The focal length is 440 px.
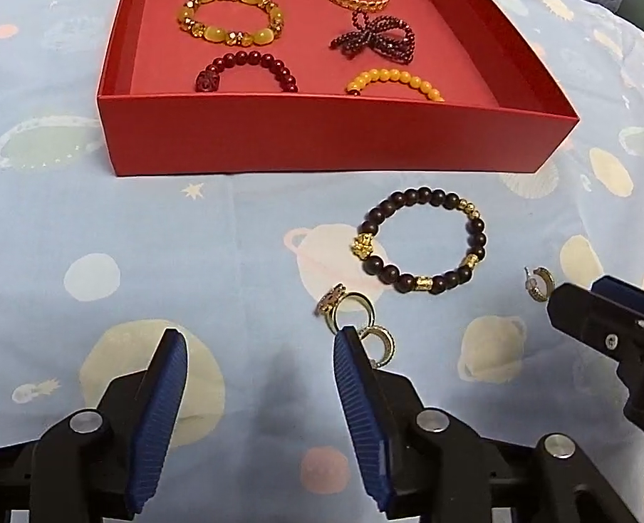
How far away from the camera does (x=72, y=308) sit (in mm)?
152

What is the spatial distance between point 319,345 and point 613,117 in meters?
0.340

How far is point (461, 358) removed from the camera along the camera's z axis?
0.594ft

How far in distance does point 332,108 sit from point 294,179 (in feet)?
0.144

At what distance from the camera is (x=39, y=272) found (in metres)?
0.154

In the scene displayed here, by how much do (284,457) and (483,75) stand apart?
0.888 ft

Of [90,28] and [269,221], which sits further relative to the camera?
[90,28]

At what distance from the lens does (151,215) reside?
17.8cm

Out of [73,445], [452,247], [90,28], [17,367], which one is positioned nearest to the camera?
[73,445]

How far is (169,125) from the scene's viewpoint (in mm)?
160

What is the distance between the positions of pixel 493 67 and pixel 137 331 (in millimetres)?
272

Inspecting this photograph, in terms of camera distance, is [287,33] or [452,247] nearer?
[452,247]

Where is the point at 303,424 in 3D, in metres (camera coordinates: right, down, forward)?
(-0.005, 0.060, 0.155)

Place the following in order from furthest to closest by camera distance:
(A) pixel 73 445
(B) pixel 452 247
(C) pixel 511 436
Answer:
1. (B) pixel 452 247
2. (C) pixel 511 436
3. (A) pixel 73 445

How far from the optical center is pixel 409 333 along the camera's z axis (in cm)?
18.2

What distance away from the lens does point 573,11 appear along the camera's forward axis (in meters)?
0.425

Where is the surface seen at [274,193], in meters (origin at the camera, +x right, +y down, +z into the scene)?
(-0.021, -0.031, 0.197)

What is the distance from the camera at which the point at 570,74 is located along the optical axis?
330 millimetres

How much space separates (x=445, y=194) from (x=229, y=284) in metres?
0.118

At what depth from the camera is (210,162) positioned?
18.5cm

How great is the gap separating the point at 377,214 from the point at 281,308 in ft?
0.208

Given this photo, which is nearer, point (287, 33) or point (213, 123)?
point (213, 123)

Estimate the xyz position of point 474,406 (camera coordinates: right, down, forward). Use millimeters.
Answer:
(66, 62, 173)
